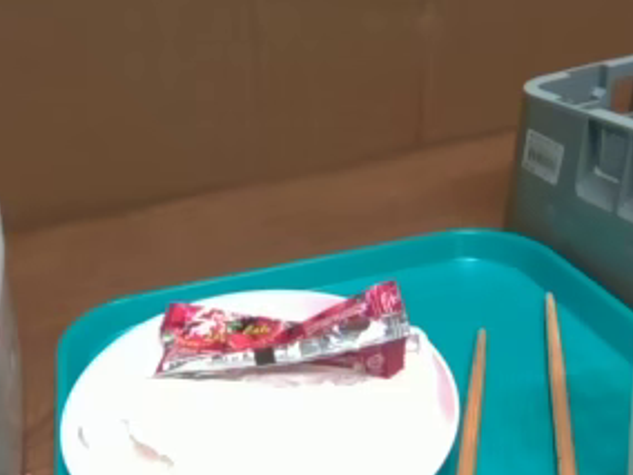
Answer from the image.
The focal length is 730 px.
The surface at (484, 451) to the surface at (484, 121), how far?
41 cm

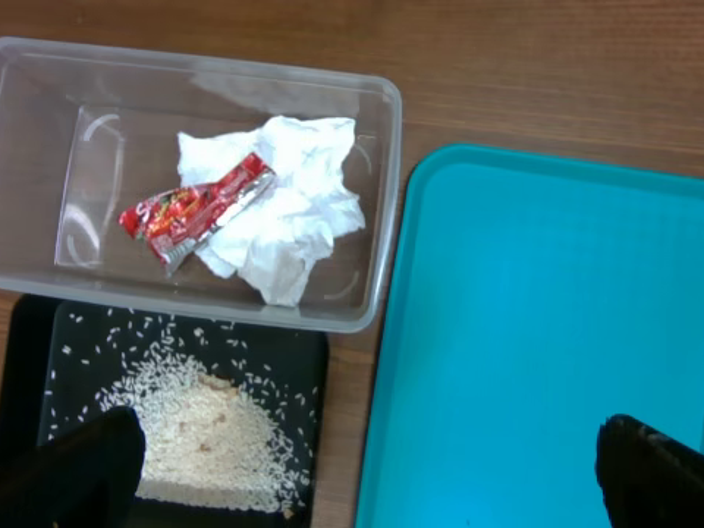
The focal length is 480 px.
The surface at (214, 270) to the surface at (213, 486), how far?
19 cm

